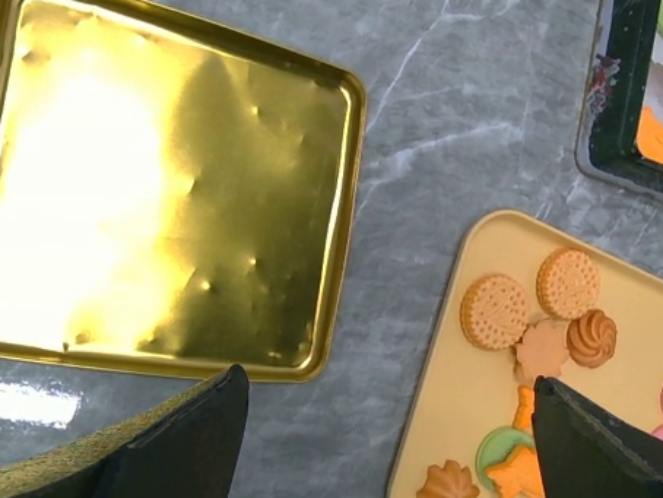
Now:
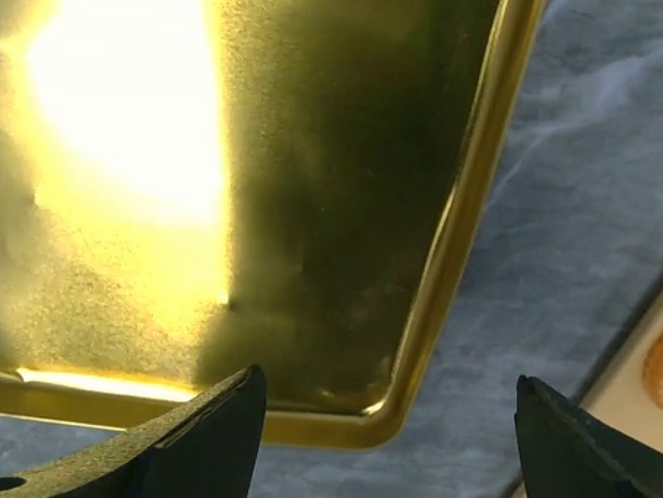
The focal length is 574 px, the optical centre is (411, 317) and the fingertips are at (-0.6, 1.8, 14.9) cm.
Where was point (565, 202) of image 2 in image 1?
[392, 220]
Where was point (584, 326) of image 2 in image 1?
[420, 296]
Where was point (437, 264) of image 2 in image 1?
[330, 267]
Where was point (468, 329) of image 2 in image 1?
[354, 301]
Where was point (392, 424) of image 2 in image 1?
[316, 377]
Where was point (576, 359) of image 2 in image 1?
[420, 320]
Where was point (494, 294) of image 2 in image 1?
[365, 276]
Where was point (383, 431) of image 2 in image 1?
[310, 383]
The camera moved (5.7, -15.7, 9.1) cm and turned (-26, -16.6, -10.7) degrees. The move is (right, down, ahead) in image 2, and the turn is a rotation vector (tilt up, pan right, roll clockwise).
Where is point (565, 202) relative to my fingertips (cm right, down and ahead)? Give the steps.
Match in image 1: (392, 220)
Lens distortion: small
Without the rotation = (392, 220) rotated by (26, 16.6, 10.7) degrees = (632, -90)
Parallax in y = -90 - 202 = -292 px
Pixels from centre = -90 - 317 = -407 px
Depth = (focal length * move down - pixels from centre * move ahead) / parallax = (574 * (-15.7) - (-407) * 9.1) / (-292) = (-9011.8 - (-3703.7)) / (-292) = -5308.1 / (-292) = 18.2 cm
Right of the camera = (x - centre x) * depth / focal length = (565 - 411) * 18.2 / 574 = 4.9 cm
Down from the camera = (y - centre y) * depth / focal length = (202 - 317) * 18.2 / 574 = -3.6 cm
From the fingertips = (right, down, depth) - fingertips = (4.9, -3.6, 18.2) - (-0.6, 1.8, 14.9) = (5.5, -5.4, 3.3) cm
Between the fingers? no
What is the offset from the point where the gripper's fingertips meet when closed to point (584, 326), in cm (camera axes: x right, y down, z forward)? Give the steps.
Match in image 1: (420, 296)
Lens distortion: small
Without the rotation = (420, 296) rotated by (26, 16.6, 10.7) degrees = (640, 21)
Parallax in y = 21 - 326 = -305 px
Pixels from centre = 21 - 317 = -296 px
Depth = (focal length * move down - pixels from centre * move ahead) / parallax = (574 * (-15.7) - (-296) * 9.1) / (-305) = (-9011.8 - (-2693.6)) / (-305) = -6318.2 / (-305) = 20.7 cm
Right of the camera = (x - centre x) * depth / focal length = (584 - 411) * 20.7 / 574 = 6.2 cm
Down from the camera = (y - centre y) * depth / focal length = (326 - 317) * 20.7 / 574 = 0.3 cm
From the fingertips = (right, down, depth) - fingertips = (6.2, 0.3, 20.7) - (-0.6, 1.8, 14.9) = (6.8, -1.5, 5.8) cm
Between the fingers? no
